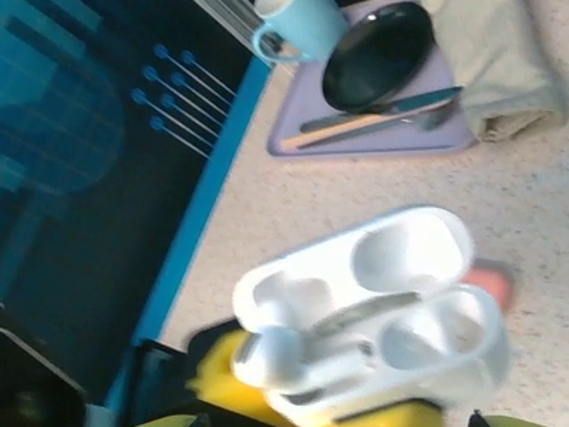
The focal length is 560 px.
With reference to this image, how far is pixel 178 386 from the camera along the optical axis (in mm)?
167

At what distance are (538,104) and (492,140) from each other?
0.154 ft

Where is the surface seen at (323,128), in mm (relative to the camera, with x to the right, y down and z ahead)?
(47, -100, 665)

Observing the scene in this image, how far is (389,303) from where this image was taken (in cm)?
13.3

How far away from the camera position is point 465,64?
0.543m

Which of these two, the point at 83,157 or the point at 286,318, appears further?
the point at 83,157

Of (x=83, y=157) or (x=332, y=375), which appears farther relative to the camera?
(x=83, y=157)

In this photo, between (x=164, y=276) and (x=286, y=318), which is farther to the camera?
(x=164, y=276)

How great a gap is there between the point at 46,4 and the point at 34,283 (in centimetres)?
33.4

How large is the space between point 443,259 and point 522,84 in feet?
1.327

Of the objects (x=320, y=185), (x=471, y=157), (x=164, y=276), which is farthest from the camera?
(x=164, y=276)

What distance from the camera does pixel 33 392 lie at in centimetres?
14.0

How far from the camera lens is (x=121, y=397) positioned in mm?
187

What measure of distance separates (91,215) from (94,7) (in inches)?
10.37

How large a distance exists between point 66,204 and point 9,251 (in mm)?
86

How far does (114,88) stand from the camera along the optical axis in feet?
2.474

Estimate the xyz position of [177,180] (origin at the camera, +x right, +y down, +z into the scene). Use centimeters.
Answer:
(-15.2, -4.7, 81.7)

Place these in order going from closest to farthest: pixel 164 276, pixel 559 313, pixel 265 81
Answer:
pixel 559 313, pixel 164 276, pixel 265 81

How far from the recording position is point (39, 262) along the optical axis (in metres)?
0.694

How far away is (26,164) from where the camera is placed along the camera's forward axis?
2.243 feet

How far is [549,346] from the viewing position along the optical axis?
0.385m

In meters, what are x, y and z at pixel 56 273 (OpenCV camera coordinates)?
(-0.280, 0.075, 0.706)

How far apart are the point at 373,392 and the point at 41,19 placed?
70.1 centimetres
